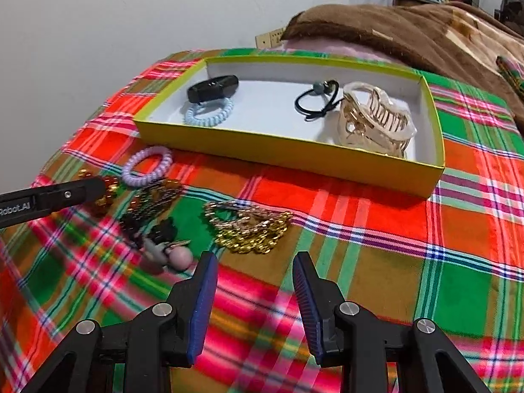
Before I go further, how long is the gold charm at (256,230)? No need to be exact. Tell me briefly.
The physical length of the gold charm at (256,230) comes to roughly 5 cm.
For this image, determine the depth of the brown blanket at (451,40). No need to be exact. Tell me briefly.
The depth of the brown blanket at (451,40) is 39 cm.
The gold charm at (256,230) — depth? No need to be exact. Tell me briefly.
From where the picture was taken, the gold charm at (256,230) is about 17 cm away.
